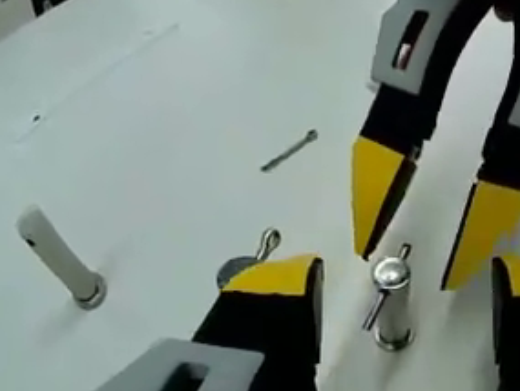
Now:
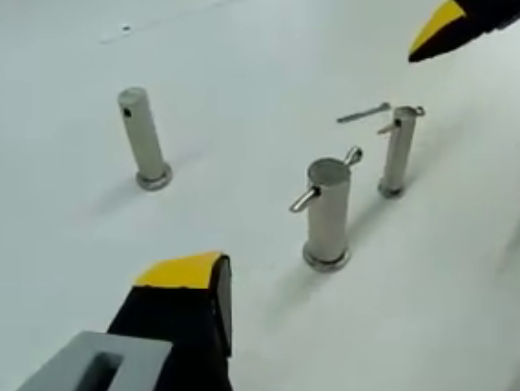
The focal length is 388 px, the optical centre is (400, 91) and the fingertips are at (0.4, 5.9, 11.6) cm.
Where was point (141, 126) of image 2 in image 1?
[52, 248]
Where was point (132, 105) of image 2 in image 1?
[32, 234]
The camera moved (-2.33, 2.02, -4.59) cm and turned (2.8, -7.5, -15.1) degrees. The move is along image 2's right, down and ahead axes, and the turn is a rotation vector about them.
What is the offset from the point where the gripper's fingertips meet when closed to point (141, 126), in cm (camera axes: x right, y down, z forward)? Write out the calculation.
In image 1: (52, 248)
Lens distortion: too large to triangulate
Depth ≈ 19.0 cm
Right of the camera ≈ -15.2 cm
Down from the camera ≈ 2.0 cm
From the fingertips = (right, down, depth) - fingertips = (-15.2, 2.0, 19.0) - (0.4, 5.9, 11.6) = (-15.6, -3.9, 7.4) cm
Would closing now pinch that exact spot? no
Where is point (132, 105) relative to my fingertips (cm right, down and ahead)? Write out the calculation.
In image 1: (32, 234)
Lens distortion: too large to triangulate
Depth ≈ 18.1 cm
Right of the camera ≈ -15.1 cm
Down from the camera ≈ 0.8 cm
From the fingertips = (right, down, depth) - fingertips = (-15.1, 0.8, 18.1) - (0.4, 5.9, 11.6) = (-15.5, -5.1, 6.5) cm
Would closing now pinch that exact spot? no
